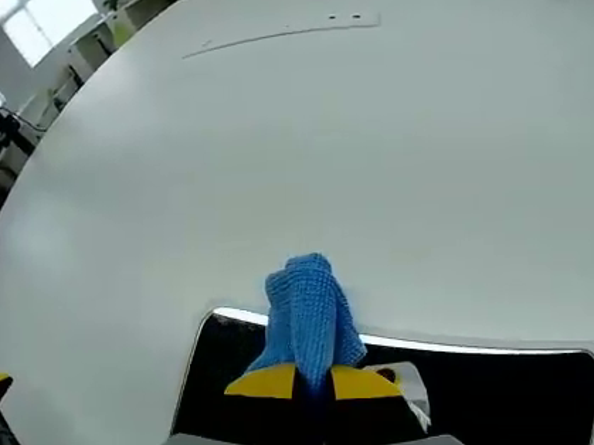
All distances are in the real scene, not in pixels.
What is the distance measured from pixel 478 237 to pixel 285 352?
0.124m

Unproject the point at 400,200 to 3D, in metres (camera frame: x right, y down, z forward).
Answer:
(0.064, -0.014, 0.176)

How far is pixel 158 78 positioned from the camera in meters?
0.400

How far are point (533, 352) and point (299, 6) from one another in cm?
54.7

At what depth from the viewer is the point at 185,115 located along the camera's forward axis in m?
0.301

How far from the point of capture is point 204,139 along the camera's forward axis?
264 mm

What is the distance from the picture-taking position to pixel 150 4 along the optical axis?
2.731 m

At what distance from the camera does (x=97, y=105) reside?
0.451m

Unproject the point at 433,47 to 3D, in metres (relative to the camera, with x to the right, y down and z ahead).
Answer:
(0.147, -0.192, 0.260)

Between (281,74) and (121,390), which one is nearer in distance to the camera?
(121,390)

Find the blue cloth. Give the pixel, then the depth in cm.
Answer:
(306, 313), 11.2 cm

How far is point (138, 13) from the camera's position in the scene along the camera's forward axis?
2.653 metres

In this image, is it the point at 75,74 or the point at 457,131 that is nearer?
the point at 457,131

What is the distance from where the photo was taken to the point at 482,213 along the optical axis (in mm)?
156

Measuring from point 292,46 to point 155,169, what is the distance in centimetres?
22.4

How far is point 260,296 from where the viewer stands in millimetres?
167

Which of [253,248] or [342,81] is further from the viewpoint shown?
[342,81]
